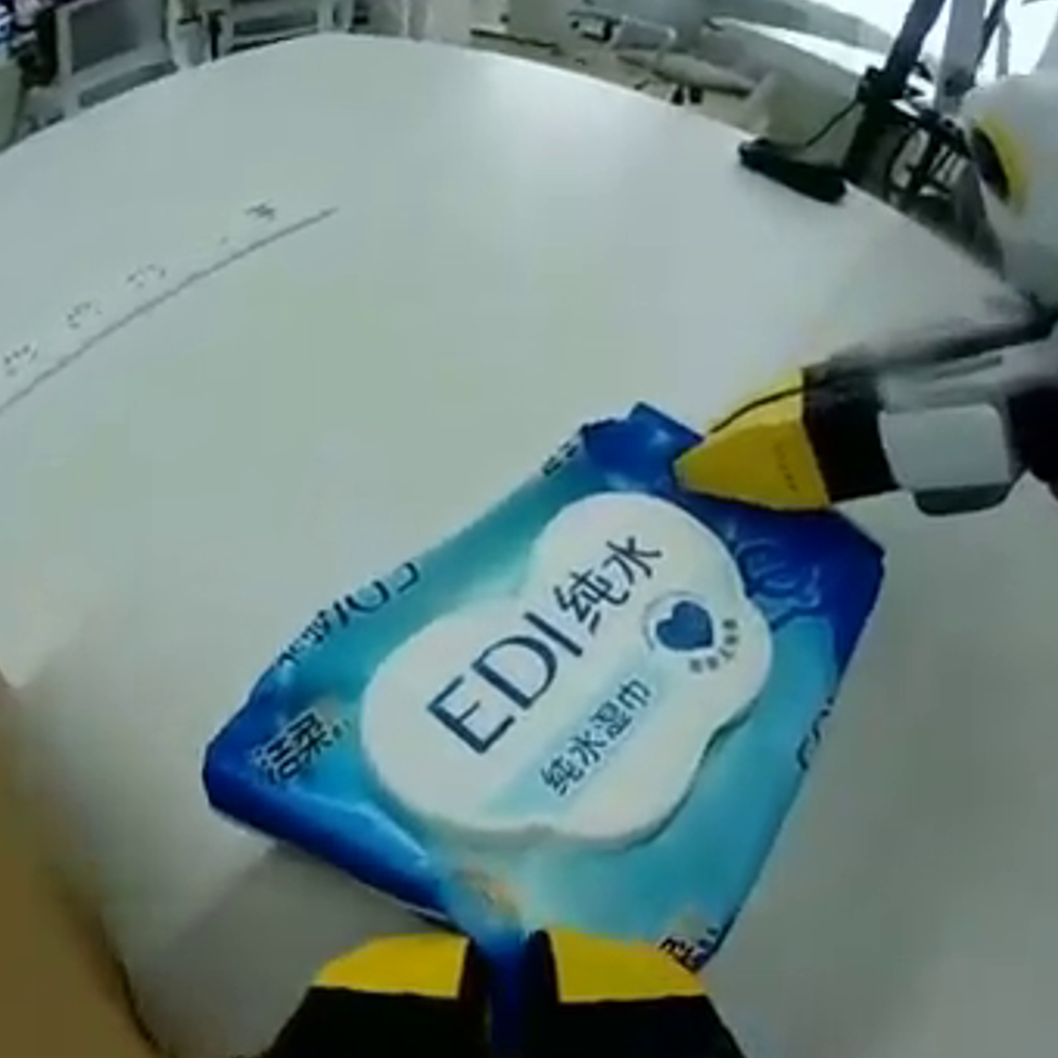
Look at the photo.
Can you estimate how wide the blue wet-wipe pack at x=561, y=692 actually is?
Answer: 116 mm
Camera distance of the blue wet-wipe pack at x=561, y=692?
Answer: 149 mm
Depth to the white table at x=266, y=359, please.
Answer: 255 mm
